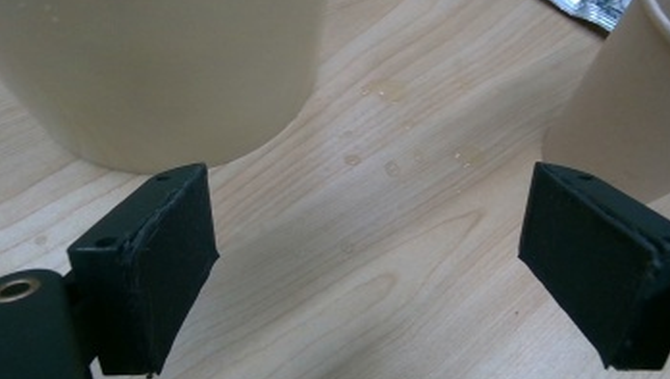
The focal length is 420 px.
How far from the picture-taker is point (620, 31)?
0.145 m

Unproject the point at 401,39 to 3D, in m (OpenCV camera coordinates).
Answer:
(0.036, -0.082, 0.229)

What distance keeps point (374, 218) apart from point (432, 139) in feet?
0.168

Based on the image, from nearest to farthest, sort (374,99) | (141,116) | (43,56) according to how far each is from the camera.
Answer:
1. (43,56)
2. (141,116)
3. (374,99)

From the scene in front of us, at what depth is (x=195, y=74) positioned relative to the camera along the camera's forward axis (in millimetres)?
136

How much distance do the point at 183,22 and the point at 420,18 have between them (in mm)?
159

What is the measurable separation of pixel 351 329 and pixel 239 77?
9.8 cm

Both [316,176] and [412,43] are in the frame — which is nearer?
[316,176]

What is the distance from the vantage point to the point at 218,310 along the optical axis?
0.494 ft

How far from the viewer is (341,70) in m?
0.214

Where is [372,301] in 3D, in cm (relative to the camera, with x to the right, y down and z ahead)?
(1.4, 4.2, 15.6)

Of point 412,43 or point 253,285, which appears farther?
point 412,43

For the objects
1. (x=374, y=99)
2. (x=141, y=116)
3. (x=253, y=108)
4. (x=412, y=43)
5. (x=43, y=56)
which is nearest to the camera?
(x=43, y=56)

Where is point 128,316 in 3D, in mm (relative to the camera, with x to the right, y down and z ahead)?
(-35, 21, 70)

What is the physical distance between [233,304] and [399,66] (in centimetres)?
14.4

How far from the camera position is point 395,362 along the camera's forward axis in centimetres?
14.6

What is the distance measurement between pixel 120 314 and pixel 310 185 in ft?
0.375

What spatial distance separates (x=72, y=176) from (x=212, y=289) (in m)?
0.078

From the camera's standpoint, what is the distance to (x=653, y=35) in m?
0.129

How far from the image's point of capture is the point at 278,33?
14.6 centimetres

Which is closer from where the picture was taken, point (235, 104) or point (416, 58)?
point (235, 104)

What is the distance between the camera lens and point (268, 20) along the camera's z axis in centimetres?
13.8

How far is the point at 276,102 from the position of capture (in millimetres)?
175
